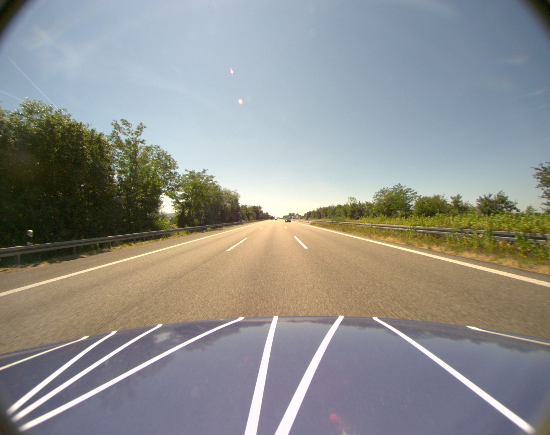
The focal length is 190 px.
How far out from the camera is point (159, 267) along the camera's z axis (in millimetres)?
7017

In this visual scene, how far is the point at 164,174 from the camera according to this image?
2972cm

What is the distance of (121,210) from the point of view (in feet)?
62.3

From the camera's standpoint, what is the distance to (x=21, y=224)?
31.8 feet

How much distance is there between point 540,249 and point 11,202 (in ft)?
70.9

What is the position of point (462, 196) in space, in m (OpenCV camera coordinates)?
(34.85, -4.26, 36.05)

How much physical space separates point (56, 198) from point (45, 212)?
3785 mm

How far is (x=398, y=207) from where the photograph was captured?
52.5m

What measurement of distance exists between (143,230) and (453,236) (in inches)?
882

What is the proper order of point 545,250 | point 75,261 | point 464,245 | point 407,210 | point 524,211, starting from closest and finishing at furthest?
point 545,250 → point 464,245 → point 75,261 → point 524,211 → point 407,210

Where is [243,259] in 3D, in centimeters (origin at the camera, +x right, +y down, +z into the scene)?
(-131, 161, 779)

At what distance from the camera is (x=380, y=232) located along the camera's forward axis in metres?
13.4

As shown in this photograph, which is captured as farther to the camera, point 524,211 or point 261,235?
point 524,211

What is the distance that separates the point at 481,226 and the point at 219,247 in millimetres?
12139

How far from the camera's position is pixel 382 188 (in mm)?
53764

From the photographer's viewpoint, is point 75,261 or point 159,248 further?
point 159,248

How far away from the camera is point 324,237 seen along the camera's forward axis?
1451 centimetres

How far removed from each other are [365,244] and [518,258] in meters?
5.18

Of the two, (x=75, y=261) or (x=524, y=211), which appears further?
(x=524, y=211)

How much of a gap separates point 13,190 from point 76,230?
4104 mm

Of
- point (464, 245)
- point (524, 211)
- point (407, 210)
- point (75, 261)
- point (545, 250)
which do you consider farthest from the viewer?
point (407, 210)

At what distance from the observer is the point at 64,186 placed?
1204 cm

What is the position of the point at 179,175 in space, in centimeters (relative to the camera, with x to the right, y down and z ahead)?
(-1522, -694, 3053)
